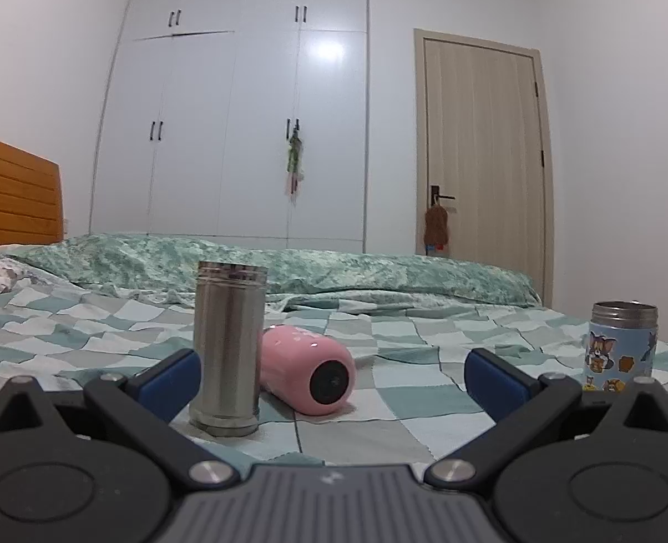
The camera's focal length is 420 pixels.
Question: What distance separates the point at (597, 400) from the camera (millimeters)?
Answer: approx. 85 mm

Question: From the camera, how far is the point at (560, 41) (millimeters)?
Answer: approx. 2157 mm

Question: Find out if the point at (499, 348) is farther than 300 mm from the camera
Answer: yes

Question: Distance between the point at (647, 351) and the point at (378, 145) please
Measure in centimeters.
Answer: approx. 221.4 cm

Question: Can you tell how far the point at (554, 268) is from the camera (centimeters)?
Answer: approx. 244.3 cm

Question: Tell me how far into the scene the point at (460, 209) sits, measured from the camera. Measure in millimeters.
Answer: approx. 2403 mm

